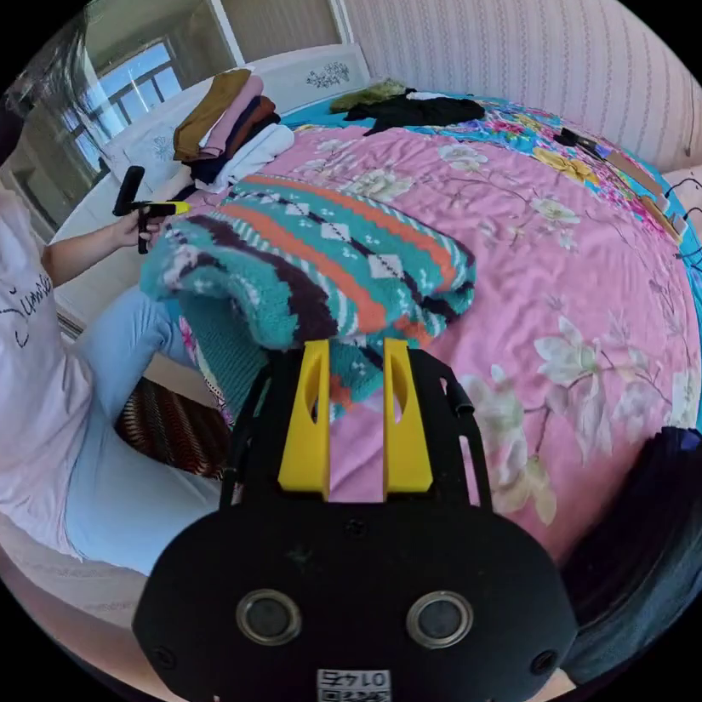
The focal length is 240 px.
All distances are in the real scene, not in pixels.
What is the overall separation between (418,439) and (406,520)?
0.028 metres

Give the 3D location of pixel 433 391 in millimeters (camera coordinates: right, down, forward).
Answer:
(31, 16, 86)

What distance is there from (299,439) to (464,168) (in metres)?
0.622

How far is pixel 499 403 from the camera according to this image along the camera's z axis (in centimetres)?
21.7

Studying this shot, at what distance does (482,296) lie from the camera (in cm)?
27.1

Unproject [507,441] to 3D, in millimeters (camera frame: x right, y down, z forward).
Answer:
(155, 91, 198)

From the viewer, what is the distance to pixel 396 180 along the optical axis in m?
0.441

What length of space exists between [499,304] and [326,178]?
0.538 metres

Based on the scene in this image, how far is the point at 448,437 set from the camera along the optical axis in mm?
70

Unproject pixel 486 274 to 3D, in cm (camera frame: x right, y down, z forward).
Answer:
(18.5, -10.4, 28.6)

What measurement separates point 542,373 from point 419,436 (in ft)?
0.789

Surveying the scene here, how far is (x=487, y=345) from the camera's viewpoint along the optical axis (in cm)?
24.4

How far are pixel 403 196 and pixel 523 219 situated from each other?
0.769ft

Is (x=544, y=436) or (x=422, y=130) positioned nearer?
(x=544, y=436)

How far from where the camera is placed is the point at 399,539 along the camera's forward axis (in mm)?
43

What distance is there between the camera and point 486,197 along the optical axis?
35.5cm

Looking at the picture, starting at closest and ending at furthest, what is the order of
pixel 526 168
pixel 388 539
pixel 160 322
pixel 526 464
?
pixel 388 539 < pixel 526 464 < pixel 526 168 < pixel 160 322

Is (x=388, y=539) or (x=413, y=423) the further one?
(x=413, y=423)

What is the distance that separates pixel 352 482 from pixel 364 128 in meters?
1.078

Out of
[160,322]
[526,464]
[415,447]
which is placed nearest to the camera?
[415,447]

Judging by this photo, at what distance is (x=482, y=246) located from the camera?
0.310 meters

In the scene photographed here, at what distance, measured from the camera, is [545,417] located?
194 mm

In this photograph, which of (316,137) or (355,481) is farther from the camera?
(316,137)
